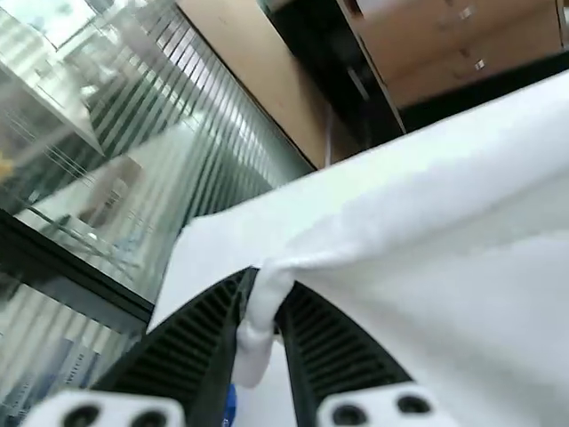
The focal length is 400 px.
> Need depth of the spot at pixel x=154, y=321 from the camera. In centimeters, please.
66.4 centimeters
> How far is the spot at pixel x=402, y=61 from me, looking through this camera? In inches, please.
49.1 inches
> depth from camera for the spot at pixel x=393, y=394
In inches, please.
3.0 inches
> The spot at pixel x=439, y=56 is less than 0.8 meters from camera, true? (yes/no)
No
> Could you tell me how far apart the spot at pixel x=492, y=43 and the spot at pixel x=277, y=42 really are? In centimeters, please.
71.3 centimeters
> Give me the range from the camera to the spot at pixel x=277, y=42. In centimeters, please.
147.8 centimeters
